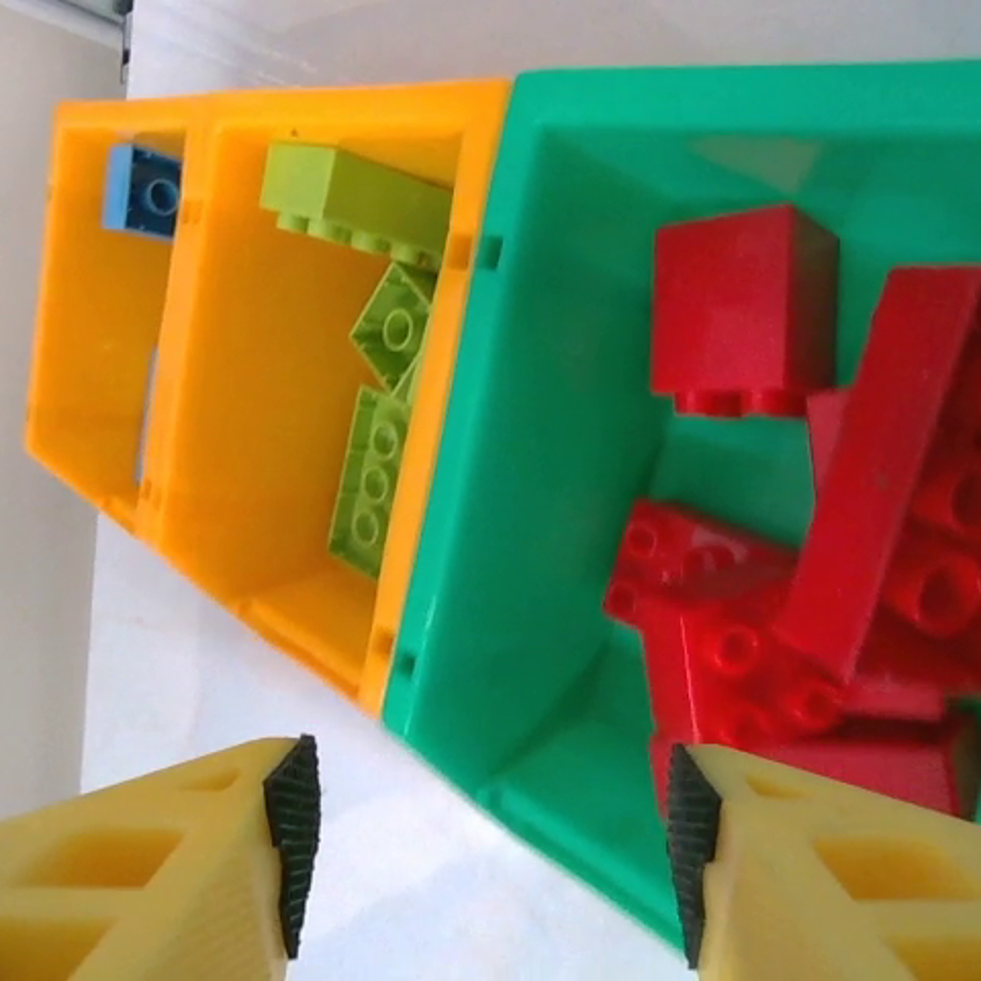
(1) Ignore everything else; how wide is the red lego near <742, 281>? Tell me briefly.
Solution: roughly 3.9 centimetres
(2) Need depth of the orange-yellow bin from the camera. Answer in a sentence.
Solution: The camera is 24.7 centimetres from the orange-yellow bin.
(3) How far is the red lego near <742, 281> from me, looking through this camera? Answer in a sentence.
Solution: It's about 17.0 centimetres away.
